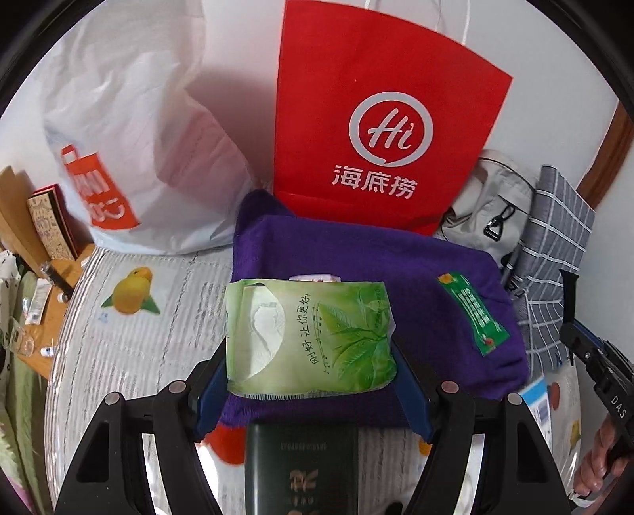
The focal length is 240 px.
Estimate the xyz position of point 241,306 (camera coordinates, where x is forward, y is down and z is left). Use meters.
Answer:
(0.097, 0.013, 0.030)

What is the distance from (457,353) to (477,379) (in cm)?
4.3

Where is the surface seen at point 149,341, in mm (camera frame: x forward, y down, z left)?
(205, 69, 170)

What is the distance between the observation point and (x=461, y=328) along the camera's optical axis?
0.254 metres

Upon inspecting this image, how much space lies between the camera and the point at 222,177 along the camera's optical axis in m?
0.215

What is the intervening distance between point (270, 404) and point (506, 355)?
281 mm

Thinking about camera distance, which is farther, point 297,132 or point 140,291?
point 140,291

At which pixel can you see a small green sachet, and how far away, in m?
[474,313], 0.263 m

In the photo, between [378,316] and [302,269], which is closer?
[378,316]

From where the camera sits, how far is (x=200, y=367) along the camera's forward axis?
0.272 ft

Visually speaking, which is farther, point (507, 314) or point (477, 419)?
point (507, 314)

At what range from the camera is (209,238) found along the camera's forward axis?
247mm

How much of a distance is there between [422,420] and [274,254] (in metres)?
0.217

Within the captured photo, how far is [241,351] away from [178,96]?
0.177 metres

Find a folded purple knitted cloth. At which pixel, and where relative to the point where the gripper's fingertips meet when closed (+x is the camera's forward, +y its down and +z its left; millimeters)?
(436, 277), offset (167, -31, -166)

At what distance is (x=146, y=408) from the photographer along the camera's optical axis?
0.062m

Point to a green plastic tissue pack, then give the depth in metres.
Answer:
(309, 337), 0.095 metres

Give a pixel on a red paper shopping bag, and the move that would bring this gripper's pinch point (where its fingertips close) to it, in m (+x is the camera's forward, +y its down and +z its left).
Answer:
[380, 119], offset (0.057, -0.180, -0.064)

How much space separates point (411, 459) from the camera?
17.6cm

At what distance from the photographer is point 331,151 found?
8.81 inches

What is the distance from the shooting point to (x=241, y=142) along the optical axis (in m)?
0.304
